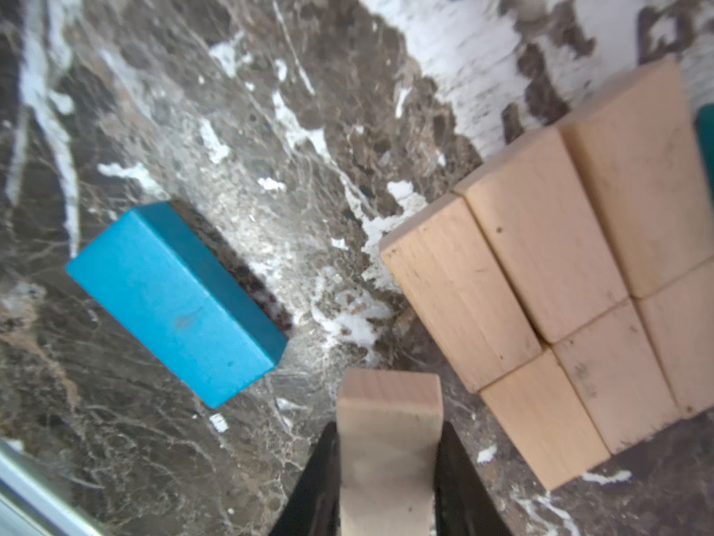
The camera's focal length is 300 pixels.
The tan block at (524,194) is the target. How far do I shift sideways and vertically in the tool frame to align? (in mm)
40 millimeters to the right; 67 millimeters up
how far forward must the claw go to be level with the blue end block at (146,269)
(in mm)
16 millimeters
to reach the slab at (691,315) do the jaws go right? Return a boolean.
true
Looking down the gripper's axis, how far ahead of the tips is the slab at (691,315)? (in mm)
25 millimeters
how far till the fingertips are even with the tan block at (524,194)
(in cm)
2.5 centimeters
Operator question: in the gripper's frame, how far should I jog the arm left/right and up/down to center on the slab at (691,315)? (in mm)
105 millimeters to the right; 28 millimeters up
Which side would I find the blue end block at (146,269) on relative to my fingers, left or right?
left
